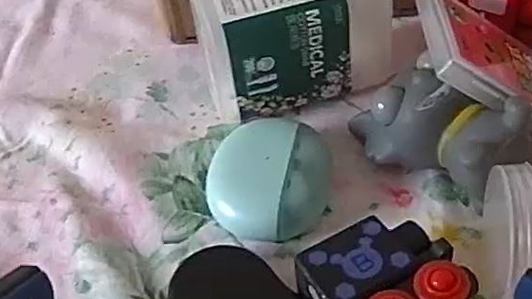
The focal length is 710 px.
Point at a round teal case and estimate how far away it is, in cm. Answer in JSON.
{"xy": [269, 173], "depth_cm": 28.2}
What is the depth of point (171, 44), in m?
0.38
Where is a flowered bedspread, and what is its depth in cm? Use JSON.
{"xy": [37, 121], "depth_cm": 33.8}
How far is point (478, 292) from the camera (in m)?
0.26
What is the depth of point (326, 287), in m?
0.24
